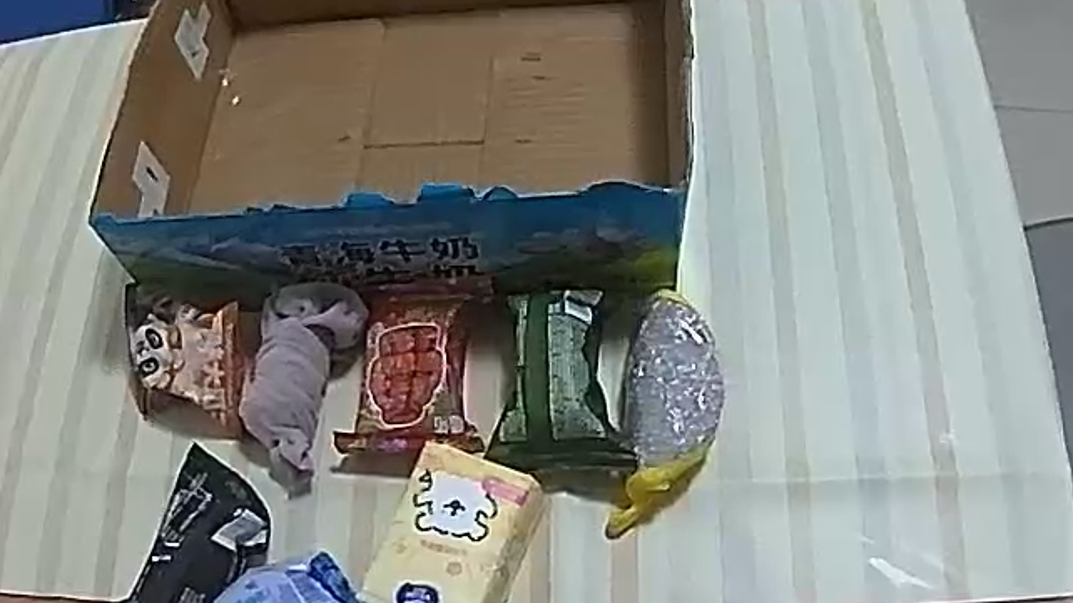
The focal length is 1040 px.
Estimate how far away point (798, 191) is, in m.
0.592
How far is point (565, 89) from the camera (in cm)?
61.0
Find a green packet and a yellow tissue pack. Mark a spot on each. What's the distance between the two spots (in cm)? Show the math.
Green packet: at (554, 425), depth ≈ 48.1 cm
Yellow tissue pack: at (442, 568), depth ≈ 44.6 cm
Offset across the image ≈ 7.8 cm
Depth offset = 48.1 - 44.6 = 3.5 cm
Total distance = √(offset across the image² + depth offset²) = √(7.8² + 3.5²) = 8.5 cm
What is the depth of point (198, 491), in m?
0.478
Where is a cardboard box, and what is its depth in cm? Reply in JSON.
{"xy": [452, 79], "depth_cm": 61.3}
